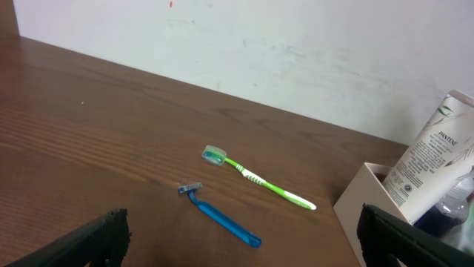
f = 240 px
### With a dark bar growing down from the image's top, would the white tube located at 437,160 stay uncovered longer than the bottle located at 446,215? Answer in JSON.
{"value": "no"}

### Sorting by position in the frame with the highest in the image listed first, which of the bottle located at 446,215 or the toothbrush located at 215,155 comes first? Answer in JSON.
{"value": "the toothbrush"}

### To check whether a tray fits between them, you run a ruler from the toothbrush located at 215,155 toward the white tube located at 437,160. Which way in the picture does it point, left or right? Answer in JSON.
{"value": "right"}

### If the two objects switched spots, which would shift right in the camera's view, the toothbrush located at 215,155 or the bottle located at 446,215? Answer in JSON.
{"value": "the toothbrush"}

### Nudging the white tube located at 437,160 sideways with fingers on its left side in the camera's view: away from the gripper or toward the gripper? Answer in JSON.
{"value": "away from the gripper"}

